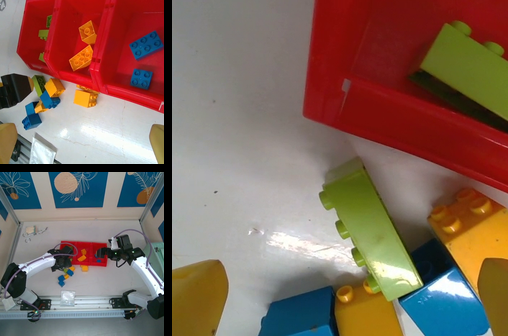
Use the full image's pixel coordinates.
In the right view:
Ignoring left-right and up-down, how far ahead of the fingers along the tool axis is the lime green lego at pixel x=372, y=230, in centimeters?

3.2 cm forward.

